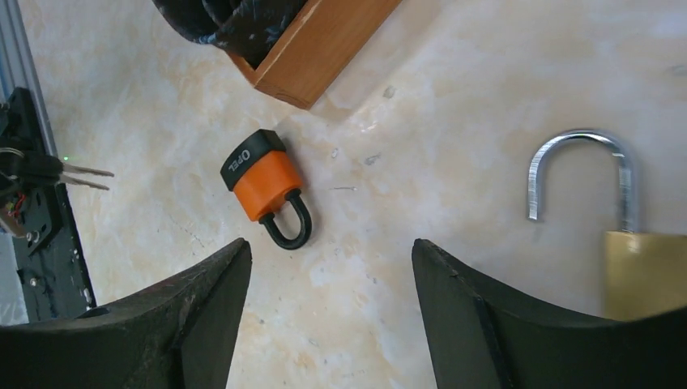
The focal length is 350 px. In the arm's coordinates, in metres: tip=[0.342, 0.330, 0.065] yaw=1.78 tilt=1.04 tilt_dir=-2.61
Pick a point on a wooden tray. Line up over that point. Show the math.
Wooden tray: at (330, 30)
Spot straight below the gripper: (380, 241)
Offset right in the picture ≈ -0.014 m
Offset up in the picture ≈ 0.109 m
Picture right, in the arm's axes = (cos(yaw), sin(yaw)) = (cos(1.78), sin(1.78)) = (-0.208, 0.978)
Picture up, in the arm's axes = (-sin(yaw), cos(yaw)) = (-0.978, -0.208)
Move = offset right × picture right + offset up × picture up = -0.014 × (-0.208, 0.978) + 0.109 × (-0.978, -0.208) = (-0.104, -0.036) m
Target = tip + move = (0.342, 0.330) + (-0.104, -0.036) = (0.238, 0.294) m
Length of the move = √((-0.104)² + (-0.036)²) = 0.110 m
Lined up already (within 0.02 m)? 0.110 ≥ 0.02, so no
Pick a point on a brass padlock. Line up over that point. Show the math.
Brass padlock: at (645, 255)
Spot straight below the gripper: (380, 241)
Offset right in the picture ≈ 0.112 m
Offset up in the picture ≈ -0.001 m
Picture right, in the arm's axes = (cos(yaw), sin(yaw)) = (cos(1.78), sin(1.78)) = (-0.208, 0.978)
Picture up, in the arm's axes = (-sin(yaw), cos(yaw)) = (-0.978, -0.208)
Move = offset right × picture right + offset up × picture up = 0.112 × (-0.208, 0.978) + (-0.001) × (-0.978, -0.208) = (-0.022, 0.110) m
Target = tip + move = (0.342, 0.330) + (-0.022, 0.110) = (0.320, 0.440) m
Length of the move = √((-0.022)² + 0.110²) = 0.112 m
Lined up already (within 0.02 m)? 0.112 ≥ 0.02, so no
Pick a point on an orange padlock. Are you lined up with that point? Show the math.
Orange padlock: at (258, 172)
Spot straight below the gripper: (380, 241)
Offset right in the picture ≈ -0.069 m
Offset up in the picture ≈ 0.041 m
Picture right, in the arm's axes = (cos(yaw), sin(yaw)) = (cos(1.78), sin(1.78)) = (-0.208, 0.978)
Picture up, in the arm's axes = (-sin(yaw), cos(yaw)) = (-0.978, -0.208)
Move = offset right × picture right + offset up × picture up = -0.069 × (-0.208, 0.978) + 0.041 × (-0.978, -0.208) = (-0.026, -0.076) m
Target = tip + move = (0.342, 0.330) + (-0.026, -0.076) = (0.316, 0.254) m
Length of the move = √((-0.026)² + (-0.076)²) = 0.080 m
Lined up (within 0.02 m)? 0.080 ≥ 0.02, so no
